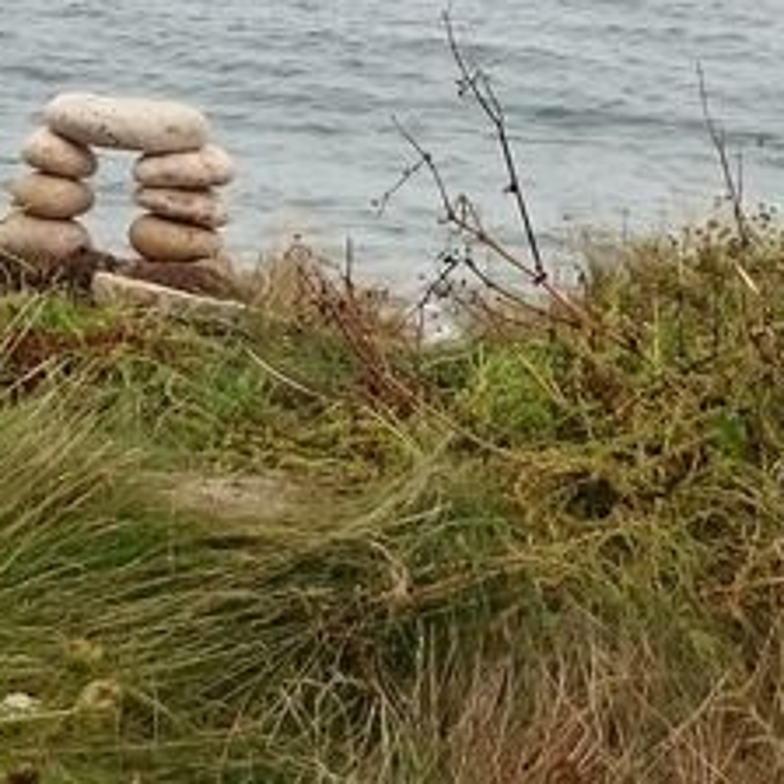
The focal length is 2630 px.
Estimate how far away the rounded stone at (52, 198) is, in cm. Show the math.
Opposite edges: (10, 188), (93, 205)
True size ≈ 33.0 cm
Apparent size = √((93 - 10)² + (205 - 188)²) = 85 px
Distance = focal length · true size / apparent size = 2630 · 33.0 / 85 = 1021.1 cm
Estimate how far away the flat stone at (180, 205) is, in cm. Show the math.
Opposite edges: (137, 205), (226, 210)
True size ≈ 34.8 cm
Apparent size = √((226 - 137)² + (210 - 205)²) = 89 px
Distance = focal length · true size / apparent size = 2630 · 34.8 / 89 = 1028.4 cm
